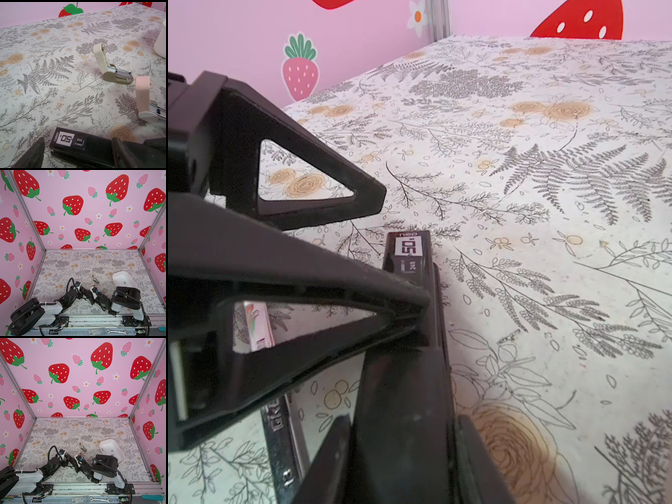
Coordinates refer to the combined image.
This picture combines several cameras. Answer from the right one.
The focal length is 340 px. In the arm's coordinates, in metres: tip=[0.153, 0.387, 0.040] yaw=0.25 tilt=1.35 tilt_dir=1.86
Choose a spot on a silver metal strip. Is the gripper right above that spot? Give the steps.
Silver metal strip: pixel (282, 431)
Where the gripper would land: (400, 437)
Offset right in the image: about -0.057 m
Offset up in the image: about 0.023 m
Image right, in the arm's axes = (cos(yaw), sin(yaw)) = (cos(0.25), sin(0.25)) = (0.969, 0.247)
Image up, in the arm's axes = (-sin(yaw), cos(yaw)) = (-0.247, 0.969)
Move = offset right * image right + offset up * image up = -0.057 * (0.969, 0.247) + 0.023 * (-0.247, 0.969) = (-0.061, 0.008) m
Goal = tip + move = (0.153, 0.387) + (-0.061, 0.008) = (0.092, 0.395) m
Length of the move = sqrt((-0.061)^2 + 0.008^2) = 0.062 m
Lined up (within 0.02 m)? 0.062 >= 0.02, so no
